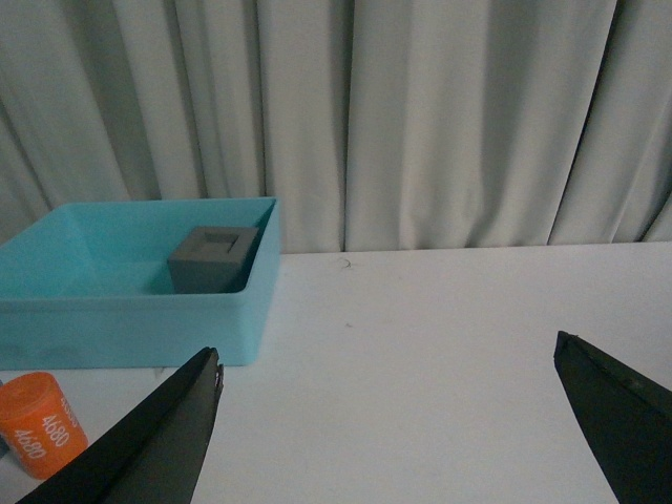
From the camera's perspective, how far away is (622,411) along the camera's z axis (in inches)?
3.13

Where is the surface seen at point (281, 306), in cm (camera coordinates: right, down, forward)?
(-7.2, 6.4, 54.9)

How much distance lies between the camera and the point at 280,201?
594 millimetres

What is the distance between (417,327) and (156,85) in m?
0.434

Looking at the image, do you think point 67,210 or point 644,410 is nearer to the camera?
point 644,410

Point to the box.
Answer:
[126,326]

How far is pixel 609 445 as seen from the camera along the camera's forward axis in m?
0.084

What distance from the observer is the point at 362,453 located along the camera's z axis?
1.208ft

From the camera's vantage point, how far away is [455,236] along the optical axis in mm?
657

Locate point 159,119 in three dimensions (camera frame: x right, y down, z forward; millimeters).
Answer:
(-226, -175, 529)

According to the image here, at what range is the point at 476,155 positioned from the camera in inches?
23.13

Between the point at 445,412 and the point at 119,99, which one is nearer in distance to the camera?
the point at 445,412

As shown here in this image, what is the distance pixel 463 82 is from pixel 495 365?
347mm

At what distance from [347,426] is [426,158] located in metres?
0.371

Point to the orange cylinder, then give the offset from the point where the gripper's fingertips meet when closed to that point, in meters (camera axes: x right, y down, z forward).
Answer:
[37, 420], offset (-0.238, 0.103, 0.218)

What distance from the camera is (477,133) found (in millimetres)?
568

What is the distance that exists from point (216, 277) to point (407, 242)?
306 mm

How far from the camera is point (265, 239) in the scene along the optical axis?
48.8cm

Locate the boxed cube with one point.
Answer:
[210, 263]

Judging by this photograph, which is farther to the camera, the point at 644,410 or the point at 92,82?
the point at 92,82
